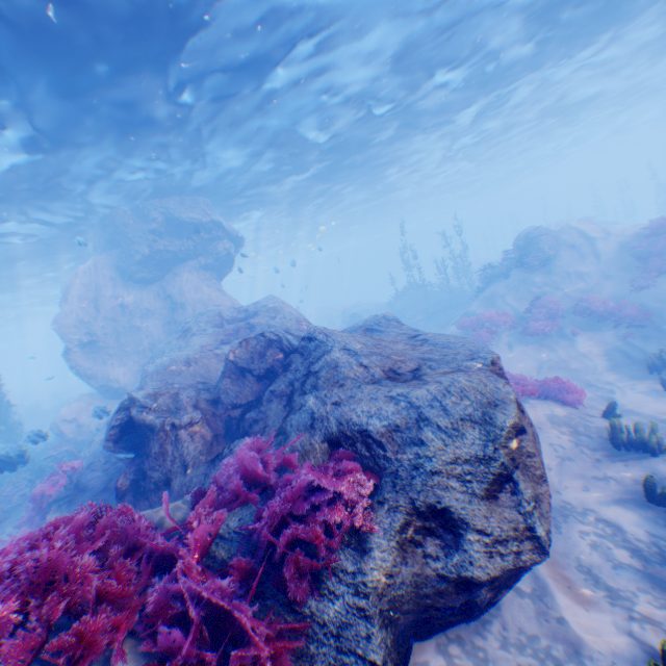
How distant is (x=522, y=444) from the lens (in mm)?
4004

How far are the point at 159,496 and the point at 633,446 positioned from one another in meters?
9.45

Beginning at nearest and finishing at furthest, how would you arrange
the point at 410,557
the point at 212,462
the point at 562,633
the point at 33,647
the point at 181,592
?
1. the point at 33,647
2. the point at 181,592
3. the point at 410,557
4. the point at 562,633
5. the point at 212,462

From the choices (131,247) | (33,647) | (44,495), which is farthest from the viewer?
(131,247)

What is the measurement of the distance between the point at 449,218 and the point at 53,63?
8156 centimetres

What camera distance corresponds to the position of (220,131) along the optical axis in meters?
14.6

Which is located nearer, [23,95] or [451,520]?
[451,520]

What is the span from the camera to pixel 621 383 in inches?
431

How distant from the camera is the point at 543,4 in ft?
41.9

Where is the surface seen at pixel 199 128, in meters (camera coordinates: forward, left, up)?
(13.92, 5.59, 8.55)

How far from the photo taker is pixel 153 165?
15.8 metres

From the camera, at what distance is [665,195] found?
3425cm

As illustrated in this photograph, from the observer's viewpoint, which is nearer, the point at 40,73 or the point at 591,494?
the point at 591,494

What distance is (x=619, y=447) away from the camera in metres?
7.06

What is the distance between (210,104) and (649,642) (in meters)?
17.0

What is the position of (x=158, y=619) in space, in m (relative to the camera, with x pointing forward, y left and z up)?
(2.78, 1.45, -2.39)

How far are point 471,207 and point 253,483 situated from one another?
80703 millimetres

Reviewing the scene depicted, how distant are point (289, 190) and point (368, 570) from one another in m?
25.9

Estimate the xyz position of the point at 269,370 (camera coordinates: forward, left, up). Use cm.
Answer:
(801, 154, -91)

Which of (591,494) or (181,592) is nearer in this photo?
(181,592)

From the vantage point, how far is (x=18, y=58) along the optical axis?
8578 millimetres

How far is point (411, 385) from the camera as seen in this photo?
502cm

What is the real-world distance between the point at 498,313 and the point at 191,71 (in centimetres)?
1615
